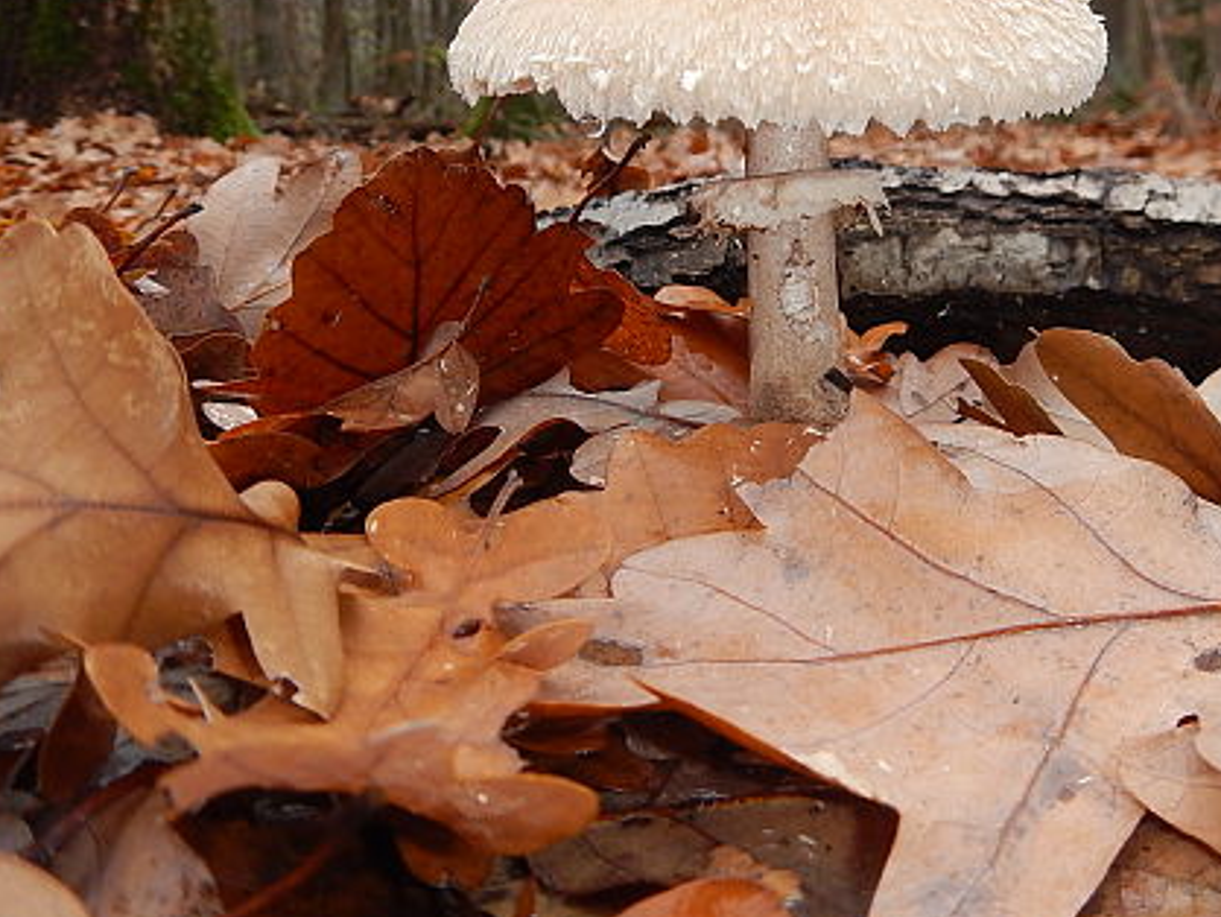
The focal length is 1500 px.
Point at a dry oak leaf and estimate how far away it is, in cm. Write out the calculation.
Position in the image: (384, 728)
Endpoints: (103, 699), (594, 798)
Apparent size = sqrt((594 - 103)^2 + (798 - 699)^2) = 501 px
True size ≈ 5.2 cm
Depth = focal length * true size / apparent size = 1500 * 5.2 / 501 = 15.6 cm
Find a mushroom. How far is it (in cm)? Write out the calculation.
Position in the image: (784, 62)
Endpoints: (457, 39), (1093, 80)
Apparent size = sqrt((1093 - 457)^2 + (80 - 39)^2) = 637 px
True size ≈ 10.9 cm
Depth = focal length * true size / apparent size = 1500 * 10.9 / 637 = 25.7 cm
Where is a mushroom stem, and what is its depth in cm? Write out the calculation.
Position in the image: (793, 293)
Endpoints: (784, 127), (798, 419)
Apparent size = sqrt((798 - 784)^2 + (419 - 127)^2) = 292 px
True size ≈ 5.9 cm
Depth = focal length * true size / apparent size = 1500 * 5.9 / 292 = 30.3 cm
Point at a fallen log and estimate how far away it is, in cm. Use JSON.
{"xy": [1137, 264], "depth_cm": 38.6}
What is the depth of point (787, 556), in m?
0.197
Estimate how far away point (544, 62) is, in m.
0.251
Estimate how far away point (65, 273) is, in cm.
18.2
